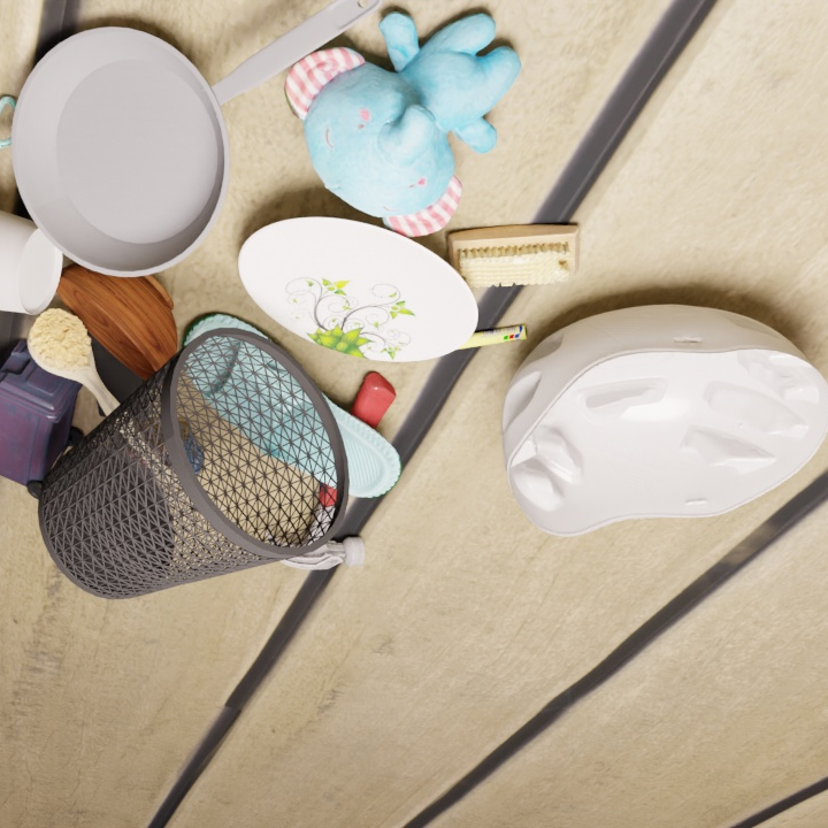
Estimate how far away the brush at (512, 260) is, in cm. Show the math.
Edges: (450, 259), (578, 251)
Real size across the line of sight ~ 11.6 cm
Size in pixels = sqrt((578 - 450)**2 + (259 - 251)**2) = 128 px
Focal length ~ 1060 px
Distance from the camera = focal length * real size / size in pixels = 1060 * 11.6 / 128 = 96.1 cm
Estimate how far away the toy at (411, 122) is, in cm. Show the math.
Edges: (285, 79), (516, 79)
Real size across the line of sight ~ 18.2 cm
Size in pixels = 516 - 285 = 231 px
Distance from the camera = focal length * real size / size in pixels = 1060 * 18.2 / 231 = 83.5 cm
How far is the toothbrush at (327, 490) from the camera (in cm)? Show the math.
Edges: (328, 399), (327, 507)
Real size across the line of sight ~ 12.5 cm
Size in pixels = sqrt((328 - 327)**2 + (507 - 399)**2) = 108 px
Distance from the camera = focal length * real size / size in pixels = 1060 * 12.5 / 108 = 122.7 cm
